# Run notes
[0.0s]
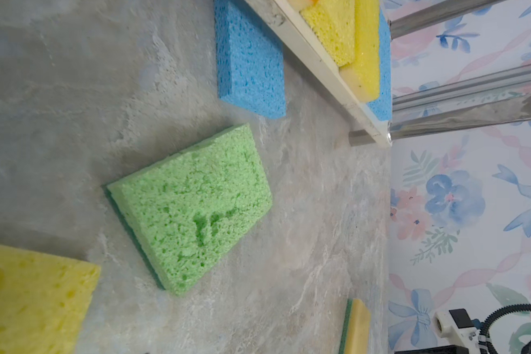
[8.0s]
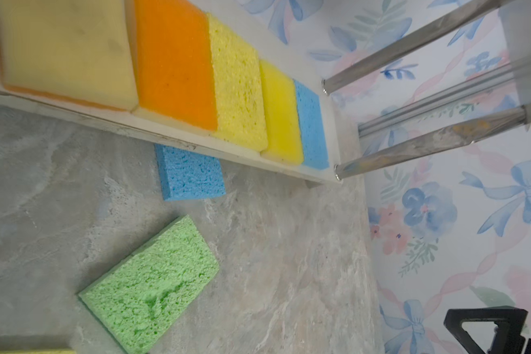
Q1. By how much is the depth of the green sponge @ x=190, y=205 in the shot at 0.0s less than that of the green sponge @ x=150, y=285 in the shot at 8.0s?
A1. 3.0 inches

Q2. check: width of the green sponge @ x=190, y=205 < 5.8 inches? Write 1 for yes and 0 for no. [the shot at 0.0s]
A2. 1

